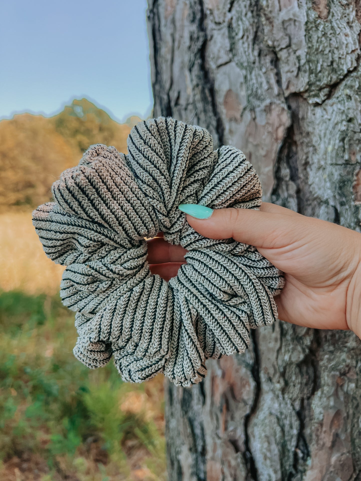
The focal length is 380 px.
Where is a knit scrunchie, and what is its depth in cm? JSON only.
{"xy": [121, 265], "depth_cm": 20.9}
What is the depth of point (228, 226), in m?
0.212
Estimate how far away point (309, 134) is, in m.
0.299
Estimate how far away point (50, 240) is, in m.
0.214
